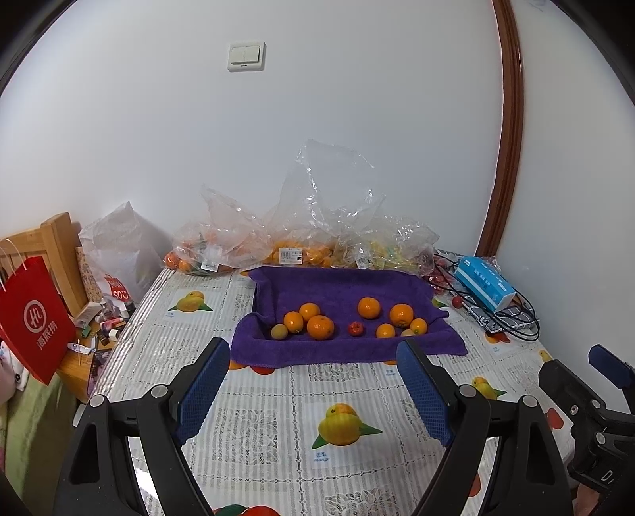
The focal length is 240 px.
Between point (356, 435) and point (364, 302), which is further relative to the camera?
point (364, 302)

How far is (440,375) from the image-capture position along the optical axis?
8.1 cm

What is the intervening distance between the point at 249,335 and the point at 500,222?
0.82 m

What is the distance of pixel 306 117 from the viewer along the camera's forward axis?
503 mm

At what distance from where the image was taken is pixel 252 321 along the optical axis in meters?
0.35

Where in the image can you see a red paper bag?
(31, 317)

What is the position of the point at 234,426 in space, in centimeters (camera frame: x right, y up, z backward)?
(-9.5, -18.1, -24.1)

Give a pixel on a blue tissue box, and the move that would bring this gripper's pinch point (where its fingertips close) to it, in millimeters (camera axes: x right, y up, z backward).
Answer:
(483, 283), offset (403, 16, -344)

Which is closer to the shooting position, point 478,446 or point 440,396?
point 478,446

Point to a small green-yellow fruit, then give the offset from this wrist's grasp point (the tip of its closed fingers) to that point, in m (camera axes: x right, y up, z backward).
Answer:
(279, 331), offset (-0.052, -0.050, -0.235)

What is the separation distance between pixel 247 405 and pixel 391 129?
66.9 centimetres

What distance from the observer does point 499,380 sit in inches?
12.15

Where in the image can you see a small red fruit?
[355, 328]

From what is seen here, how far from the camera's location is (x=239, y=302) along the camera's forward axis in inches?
17.53

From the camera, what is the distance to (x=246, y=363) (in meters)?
0.33

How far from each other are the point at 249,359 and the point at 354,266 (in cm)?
32.4

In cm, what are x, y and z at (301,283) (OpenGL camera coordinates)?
(-2.6, -1.7, -50.1)

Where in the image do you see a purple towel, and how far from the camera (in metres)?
(341,286), 0.513 metres

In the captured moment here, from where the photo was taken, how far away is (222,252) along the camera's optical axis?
1.596 ft

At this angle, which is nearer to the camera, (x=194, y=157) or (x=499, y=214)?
(x=194, y=157)

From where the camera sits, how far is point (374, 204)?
45.2 cm

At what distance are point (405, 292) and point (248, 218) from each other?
1.182 feet
